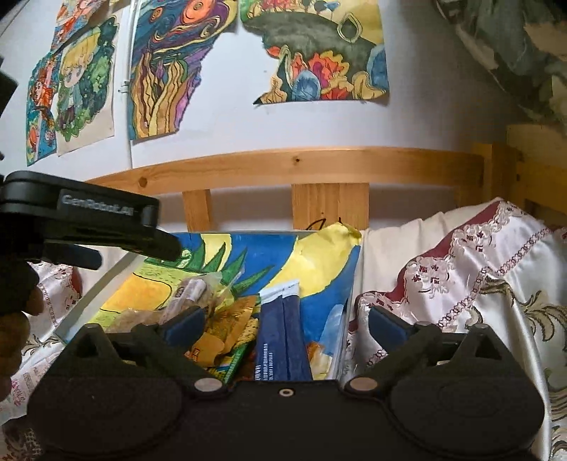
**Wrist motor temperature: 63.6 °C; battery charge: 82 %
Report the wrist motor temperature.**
63.6 °C

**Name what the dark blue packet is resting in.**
The painted tray or box

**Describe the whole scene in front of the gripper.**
A brightly painted tray or box holding several packets sits on shiny, patterned fabric, with a wooden frame behind it. Colourful pictures hang on the pale wall above. A black gripper fills the foreground, and a black device labelled "realsense" is at the left.

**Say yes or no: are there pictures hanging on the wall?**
Yes, there are.

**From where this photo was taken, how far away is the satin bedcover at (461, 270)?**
Looks like 202 mm.

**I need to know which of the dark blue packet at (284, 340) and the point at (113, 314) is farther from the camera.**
The point at (113, 314) is farther.

